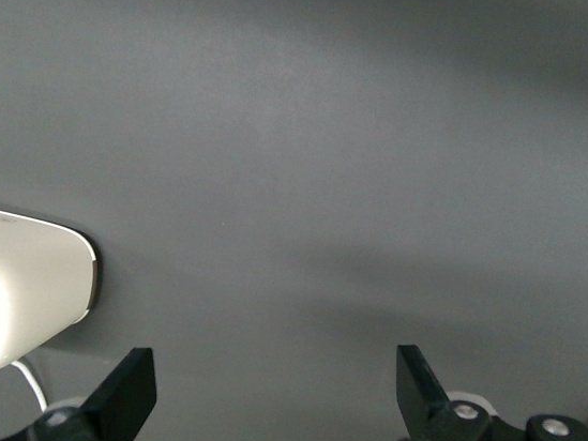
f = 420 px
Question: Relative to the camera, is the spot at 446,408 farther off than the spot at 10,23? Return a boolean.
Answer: False

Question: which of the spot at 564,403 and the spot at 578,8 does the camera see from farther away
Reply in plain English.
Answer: My answer is the spot at 564,403.

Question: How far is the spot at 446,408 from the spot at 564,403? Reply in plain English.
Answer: approx 572 mm

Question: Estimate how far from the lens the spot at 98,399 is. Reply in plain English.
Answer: Estimated at 118 mm.

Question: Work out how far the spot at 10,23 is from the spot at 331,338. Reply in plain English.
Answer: roughly 575 mm

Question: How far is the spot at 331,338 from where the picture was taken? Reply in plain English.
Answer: That's 555 mm.

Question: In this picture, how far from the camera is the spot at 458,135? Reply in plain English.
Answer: It's 497 mm away.

